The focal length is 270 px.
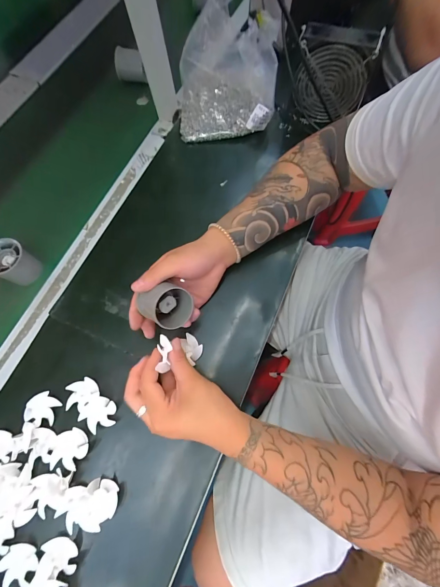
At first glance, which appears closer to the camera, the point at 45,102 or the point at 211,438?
the point at 211,438

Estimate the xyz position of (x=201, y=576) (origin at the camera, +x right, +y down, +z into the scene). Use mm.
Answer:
(-28, 437, 419)

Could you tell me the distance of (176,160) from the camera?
1.624ft

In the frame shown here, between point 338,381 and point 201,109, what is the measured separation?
0.53 metres

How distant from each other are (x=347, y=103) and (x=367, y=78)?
4.2cm

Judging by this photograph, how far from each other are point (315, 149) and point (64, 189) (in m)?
0.55

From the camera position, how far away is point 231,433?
0.29 m

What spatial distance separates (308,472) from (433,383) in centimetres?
15.7

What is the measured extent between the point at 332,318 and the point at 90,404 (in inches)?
14.77

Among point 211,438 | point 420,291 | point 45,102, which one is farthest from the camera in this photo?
point 45,102

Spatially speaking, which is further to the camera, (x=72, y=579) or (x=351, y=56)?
(x=351, y=56)

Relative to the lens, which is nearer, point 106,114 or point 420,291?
point 420,291

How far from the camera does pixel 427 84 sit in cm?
24.8

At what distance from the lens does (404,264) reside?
279 millimetres

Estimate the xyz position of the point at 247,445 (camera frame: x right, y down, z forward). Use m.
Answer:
(0.030, 0.164, 0.294)

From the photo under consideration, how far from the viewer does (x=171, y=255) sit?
0.33 metres

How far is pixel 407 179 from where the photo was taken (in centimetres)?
28.0

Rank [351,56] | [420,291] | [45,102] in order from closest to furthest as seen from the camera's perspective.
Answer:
[420,291]
[351,56]
[45,102]

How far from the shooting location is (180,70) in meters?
0.52

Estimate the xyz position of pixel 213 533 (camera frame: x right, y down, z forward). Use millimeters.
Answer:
(-11, 392, 443)

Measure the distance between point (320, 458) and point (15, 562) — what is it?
14.06 inches

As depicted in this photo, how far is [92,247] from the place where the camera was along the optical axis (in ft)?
1.41

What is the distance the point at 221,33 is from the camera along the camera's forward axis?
1.579ft
